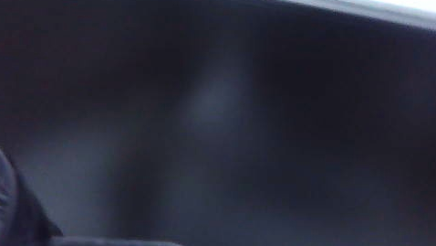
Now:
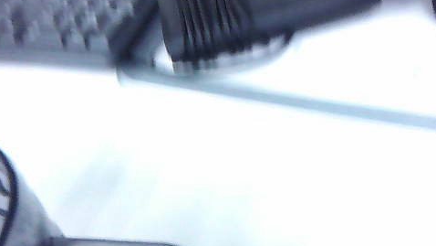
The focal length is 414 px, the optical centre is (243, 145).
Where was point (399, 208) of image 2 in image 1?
out of view
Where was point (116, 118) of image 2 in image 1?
out of view
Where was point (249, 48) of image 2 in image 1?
out of view
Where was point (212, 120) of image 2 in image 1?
out of view
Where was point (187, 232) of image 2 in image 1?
out of view
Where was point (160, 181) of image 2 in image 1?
out of view
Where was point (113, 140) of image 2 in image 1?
out of view
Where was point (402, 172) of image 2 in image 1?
out of view
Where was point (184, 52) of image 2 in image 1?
out of view
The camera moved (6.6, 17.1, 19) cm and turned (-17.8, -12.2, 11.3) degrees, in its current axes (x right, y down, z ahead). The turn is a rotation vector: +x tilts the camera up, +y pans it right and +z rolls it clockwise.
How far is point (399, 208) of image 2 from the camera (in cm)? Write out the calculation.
Same point in image 1: out of view, so can't triangulate
Depth ≈ 20.3 cm
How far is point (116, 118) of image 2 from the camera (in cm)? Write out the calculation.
Same point in image 1: out of view, so can't triangulate
Depth ≈ 27.7 cm
